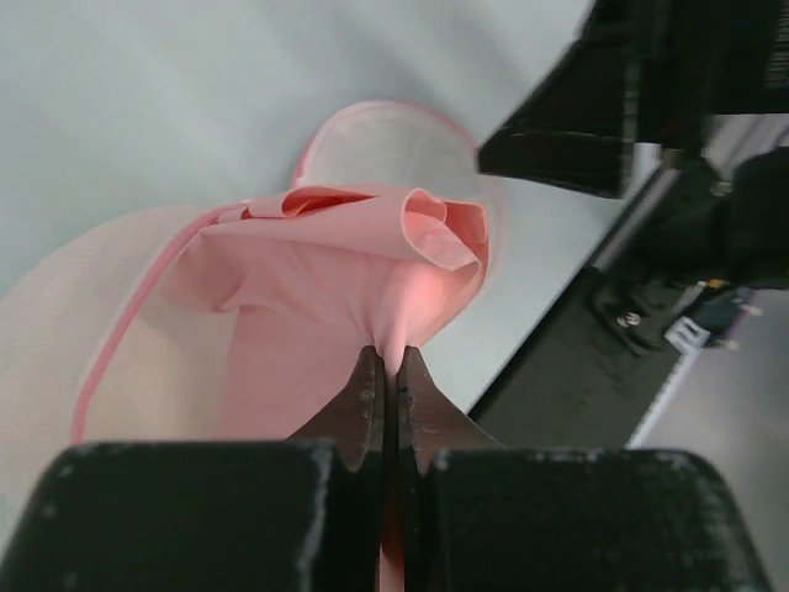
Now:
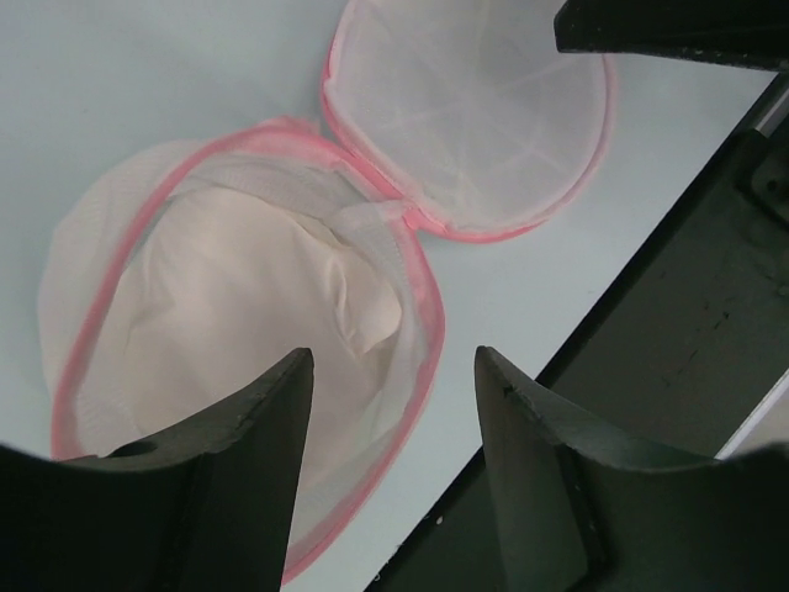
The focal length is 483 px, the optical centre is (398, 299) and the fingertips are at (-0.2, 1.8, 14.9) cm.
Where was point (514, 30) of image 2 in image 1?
[435, 171]
